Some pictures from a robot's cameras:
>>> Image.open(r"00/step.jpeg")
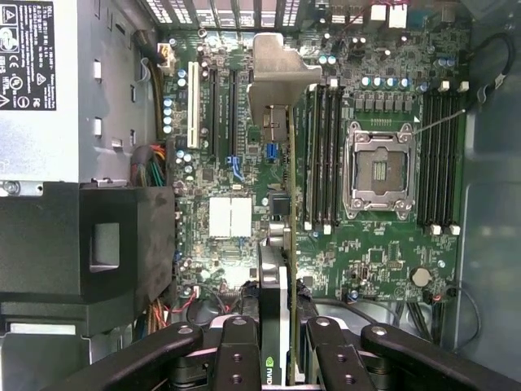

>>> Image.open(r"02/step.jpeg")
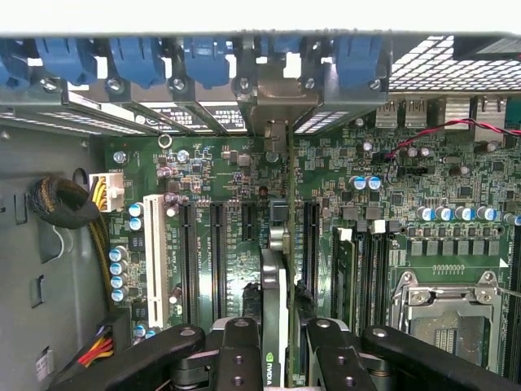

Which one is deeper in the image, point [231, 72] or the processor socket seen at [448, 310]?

the processor socket seen at [448, 310]

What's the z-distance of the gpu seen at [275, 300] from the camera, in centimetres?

approximately 13.8 cm

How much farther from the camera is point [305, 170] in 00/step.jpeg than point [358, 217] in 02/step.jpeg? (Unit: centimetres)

12.7 cm

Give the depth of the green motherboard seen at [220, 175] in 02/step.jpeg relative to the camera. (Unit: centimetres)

approximately 21.1 cm

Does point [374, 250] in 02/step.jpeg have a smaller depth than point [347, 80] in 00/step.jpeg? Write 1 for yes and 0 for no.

1

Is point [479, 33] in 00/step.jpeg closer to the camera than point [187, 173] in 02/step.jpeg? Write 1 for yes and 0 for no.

0

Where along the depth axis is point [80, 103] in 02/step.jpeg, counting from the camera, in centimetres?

approximately 10.7 cm

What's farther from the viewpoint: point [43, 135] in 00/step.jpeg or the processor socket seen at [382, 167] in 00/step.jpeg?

the processor socket seen at [382, 167] in 00/step.jpeg

